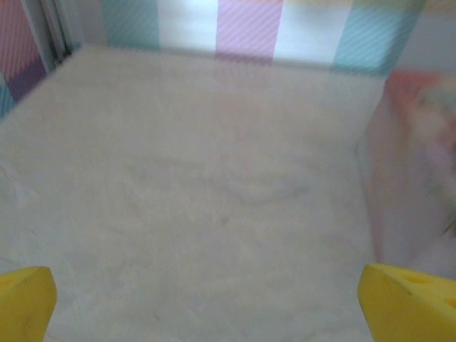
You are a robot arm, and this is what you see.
To be level with the blurred pink tin at x=417, y=158, the gripper must still advance 10.6 cm.
I need to move sideways to line up with the blurred pink tin at x=417, y=158, and the move is 13.6 cm right.
